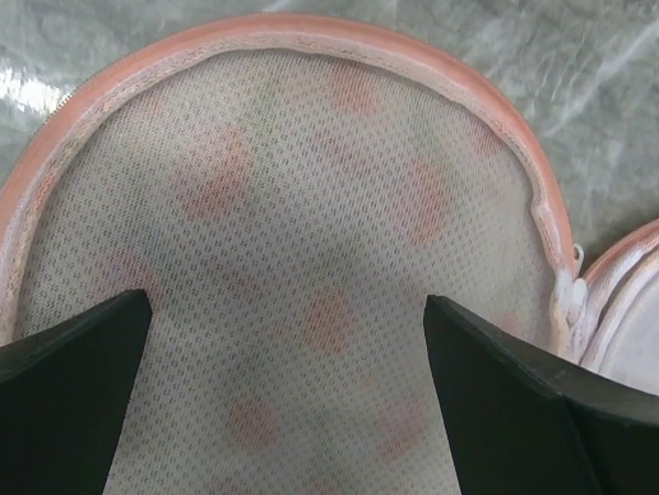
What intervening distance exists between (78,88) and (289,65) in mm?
67

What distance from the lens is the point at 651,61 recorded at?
0.688 feet

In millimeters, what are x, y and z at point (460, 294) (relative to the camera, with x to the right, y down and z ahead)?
(50, 18, 195)

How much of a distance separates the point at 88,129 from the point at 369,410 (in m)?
0.136

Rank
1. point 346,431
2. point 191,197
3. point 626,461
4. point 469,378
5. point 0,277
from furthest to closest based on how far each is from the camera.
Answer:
point 346,431
point 191,197
point 0,277
point 469,378
point 626,461

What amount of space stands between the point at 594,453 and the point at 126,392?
111mm

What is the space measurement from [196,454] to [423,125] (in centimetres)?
13.9

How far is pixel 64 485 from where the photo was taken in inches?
3.86

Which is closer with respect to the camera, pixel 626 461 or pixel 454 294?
pixel 626 461

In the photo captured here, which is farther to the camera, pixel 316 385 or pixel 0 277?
pixel 316 385

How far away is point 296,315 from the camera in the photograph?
176mm

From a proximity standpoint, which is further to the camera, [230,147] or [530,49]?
[530,49]

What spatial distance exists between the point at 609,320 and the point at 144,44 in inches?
8.03

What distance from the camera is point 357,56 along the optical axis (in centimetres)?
16.9

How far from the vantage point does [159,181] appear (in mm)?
159

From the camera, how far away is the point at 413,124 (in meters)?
0.179

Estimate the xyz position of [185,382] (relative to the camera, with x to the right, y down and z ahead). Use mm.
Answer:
(-48, 45, 164)

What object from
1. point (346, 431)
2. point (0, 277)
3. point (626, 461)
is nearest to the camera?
point (626, 461)

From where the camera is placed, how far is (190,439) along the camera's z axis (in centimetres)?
16.5

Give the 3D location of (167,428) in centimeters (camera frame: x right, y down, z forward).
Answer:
(-5.4, 6.0, 16.2)

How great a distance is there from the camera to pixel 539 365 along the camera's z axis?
9.3cm

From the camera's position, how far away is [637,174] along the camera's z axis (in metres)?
0.214

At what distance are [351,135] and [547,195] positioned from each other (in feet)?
0.261
